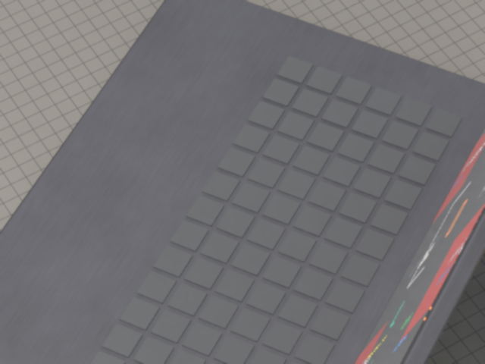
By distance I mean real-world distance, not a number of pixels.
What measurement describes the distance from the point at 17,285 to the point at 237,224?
12.6 centimetres

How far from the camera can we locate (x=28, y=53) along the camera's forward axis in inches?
46.57

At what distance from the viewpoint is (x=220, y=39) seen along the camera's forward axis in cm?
116.7

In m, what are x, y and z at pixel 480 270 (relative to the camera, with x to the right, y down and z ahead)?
(0.130, 0.048, 1.072)

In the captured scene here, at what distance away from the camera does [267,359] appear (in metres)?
1.027

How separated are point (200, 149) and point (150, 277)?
0.302 feet

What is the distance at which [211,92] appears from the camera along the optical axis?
1.142 m

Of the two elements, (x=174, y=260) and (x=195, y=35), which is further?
(x=195, y=35)

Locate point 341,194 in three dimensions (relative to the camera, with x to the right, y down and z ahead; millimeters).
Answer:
(55, 7, 1091)

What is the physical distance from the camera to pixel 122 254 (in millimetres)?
1074

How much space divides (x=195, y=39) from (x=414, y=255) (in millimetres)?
209

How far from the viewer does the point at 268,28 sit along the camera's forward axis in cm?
117.1

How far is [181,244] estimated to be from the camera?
107.5 cm

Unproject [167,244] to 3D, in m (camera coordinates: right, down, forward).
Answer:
(-0.042, 0.034, 1.077)

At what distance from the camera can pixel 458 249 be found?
2.819ft

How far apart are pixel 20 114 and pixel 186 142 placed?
106mm

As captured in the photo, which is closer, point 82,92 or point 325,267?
point 325,267

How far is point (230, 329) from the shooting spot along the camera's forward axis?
1040mm

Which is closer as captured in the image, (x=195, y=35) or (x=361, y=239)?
(x=361, y=239)

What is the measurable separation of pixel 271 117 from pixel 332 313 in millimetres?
140

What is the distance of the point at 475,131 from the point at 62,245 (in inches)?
9.60
